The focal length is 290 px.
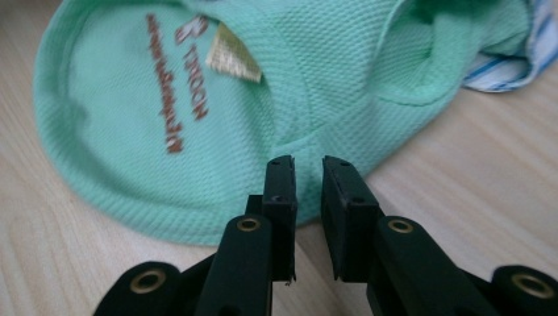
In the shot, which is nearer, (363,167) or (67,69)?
(363,167)

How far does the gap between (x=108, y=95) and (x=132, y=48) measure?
0.03 m

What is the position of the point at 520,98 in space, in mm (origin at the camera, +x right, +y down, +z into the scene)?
(110, -27, 129)

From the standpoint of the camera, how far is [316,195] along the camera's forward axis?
3.79 inches

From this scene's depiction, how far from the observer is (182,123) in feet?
0.42

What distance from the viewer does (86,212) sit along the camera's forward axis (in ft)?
0.40

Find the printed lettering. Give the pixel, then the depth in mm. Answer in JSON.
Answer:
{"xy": [166, 86], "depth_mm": 142}

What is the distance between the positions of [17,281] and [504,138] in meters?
0.21

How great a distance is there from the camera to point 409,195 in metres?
0.12

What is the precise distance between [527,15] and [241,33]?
128 mm

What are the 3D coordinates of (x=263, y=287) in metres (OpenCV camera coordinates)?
(-0.003, 0.023, 0.051)

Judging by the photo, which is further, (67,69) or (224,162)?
(67,69)

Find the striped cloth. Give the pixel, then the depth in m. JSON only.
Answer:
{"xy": [513, 59], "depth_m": 0.137}

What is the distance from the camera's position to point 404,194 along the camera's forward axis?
4.57 inches

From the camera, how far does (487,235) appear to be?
107 mm

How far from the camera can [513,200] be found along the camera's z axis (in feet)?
0.36

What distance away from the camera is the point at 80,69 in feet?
0.53

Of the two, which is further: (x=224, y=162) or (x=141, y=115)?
(x=141, y=115)
